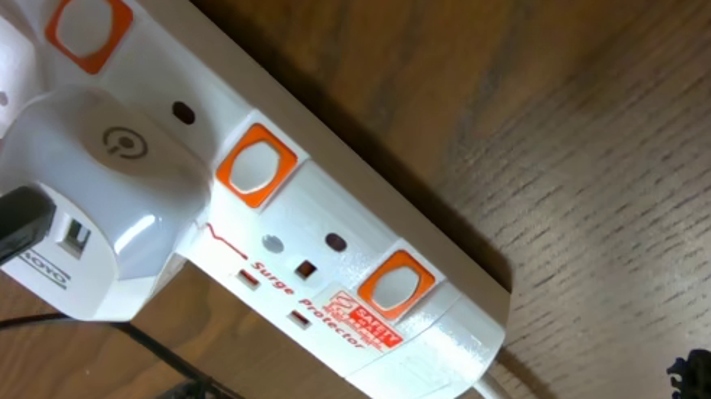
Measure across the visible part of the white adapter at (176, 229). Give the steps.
Physical size ≈ 8.4 cm
Edges: (96, 318), (294, 100)
Apparent size = sqrt((294 - 96)^2 + (318 - 100)^2) = 294 px
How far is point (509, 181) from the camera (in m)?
0.141
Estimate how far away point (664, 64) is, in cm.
11.3
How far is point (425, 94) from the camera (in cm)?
13.3
